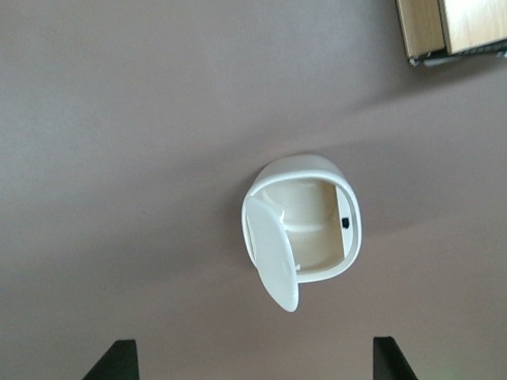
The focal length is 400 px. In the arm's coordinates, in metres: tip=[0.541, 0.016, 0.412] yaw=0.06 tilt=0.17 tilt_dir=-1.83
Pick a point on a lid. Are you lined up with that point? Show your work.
Lid: pixel (274, 255)
Going straight down, the gripper lands at: (291, 164)
Error right in the picture ≈ -0.019 m
Error up in the picture ≈ -0.094 m
Picture right, in the arm's axes = (cos(yaw), sin(yaw)) = (cos(0.06), sin(0.06)) = (0.998, 0.060)
Picture up, in the arm's axes = (-sin(yaw), cos(yaw)) = (-0.060, 0.998)
Move = error right × picture right + error up × picture up = -0.019 × (0.998, 0.060) + (-0.094) × (-0.060, 0.998) = (-0.013, -0.095) m
Goal = tip + move = (0.541, 0.016) + (-0.013, -0.095) = (0.528, -0.079) m
Length of the move = √((-0.013)² + (-0.095)²) = 0.096 m
Lined up (within 0.02 m)? 0.096 ≥ 0.02, so no
